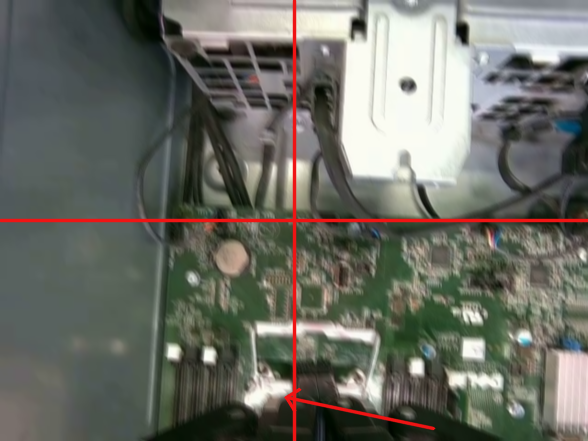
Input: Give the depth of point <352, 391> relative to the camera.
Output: 20.9 centimeters
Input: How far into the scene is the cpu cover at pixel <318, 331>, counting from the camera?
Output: 21.1 centimeters
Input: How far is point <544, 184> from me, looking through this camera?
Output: 19.5 centimeters
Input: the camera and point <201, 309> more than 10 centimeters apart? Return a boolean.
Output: true
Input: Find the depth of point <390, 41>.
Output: 13.7 centimeters
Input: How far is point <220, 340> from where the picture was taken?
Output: 21.9 centimeters
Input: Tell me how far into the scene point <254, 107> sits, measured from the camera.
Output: 22.8 centimeters
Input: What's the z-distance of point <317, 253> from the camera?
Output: 21.8 centimeters
